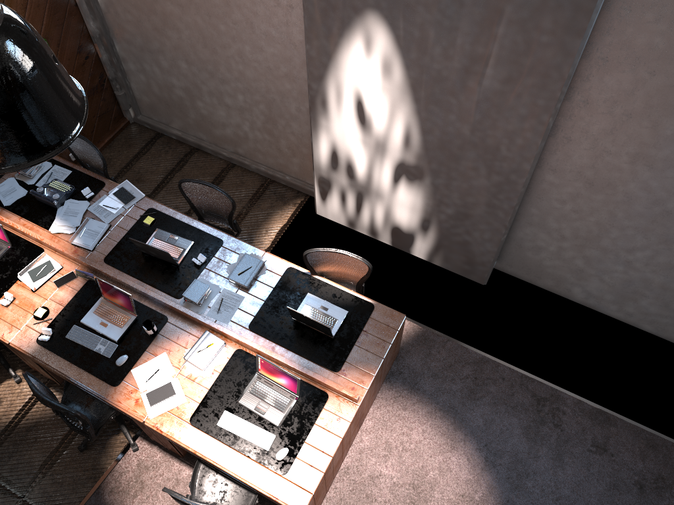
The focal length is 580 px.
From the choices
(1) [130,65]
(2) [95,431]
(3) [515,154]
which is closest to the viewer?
(3) [515,154]

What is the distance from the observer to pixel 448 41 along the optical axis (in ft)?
12.4

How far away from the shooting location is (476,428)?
5053 mm

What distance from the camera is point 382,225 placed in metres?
5.77

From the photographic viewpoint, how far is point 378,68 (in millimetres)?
4251

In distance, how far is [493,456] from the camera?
16.1ft

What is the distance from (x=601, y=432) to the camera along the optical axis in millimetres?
5027

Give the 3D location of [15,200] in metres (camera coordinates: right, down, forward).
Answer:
(-3.04, -0.49, 5.52)

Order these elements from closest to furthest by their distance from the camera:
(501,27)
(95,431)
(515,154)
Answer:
(501,27)
(515,154)
(95,431)

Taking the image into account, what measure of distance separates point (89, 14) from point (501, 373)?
5.35 m

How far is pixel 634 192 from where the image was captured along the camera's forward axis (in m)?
4.40

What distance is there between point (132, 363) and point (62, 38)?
11.3 ft

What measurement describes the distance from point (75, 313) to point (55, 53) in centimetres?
274

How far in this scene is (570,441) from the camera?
4987 mm

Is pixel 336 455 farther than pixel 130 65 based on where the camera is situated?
No

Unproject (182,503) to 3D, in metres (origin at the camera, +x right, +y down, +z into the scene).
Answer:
(-1.00, 1.63, 3.80)

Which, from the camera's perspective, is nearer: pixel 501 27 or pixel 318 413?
pixel 501 27

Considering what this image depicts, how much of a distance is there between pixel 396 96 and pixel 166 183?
10.7 feet

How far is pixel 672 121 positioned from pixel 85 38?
5491 mm

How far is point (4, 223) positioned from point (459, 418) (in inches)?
175

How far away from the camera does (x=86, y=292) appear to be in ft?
16.3

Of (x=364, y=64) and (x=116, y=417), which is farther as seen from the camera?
(x=116, y=417)

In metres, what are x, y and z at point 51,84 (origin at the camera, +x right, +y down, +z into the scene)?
(-0.79, -0.46, 1.61)
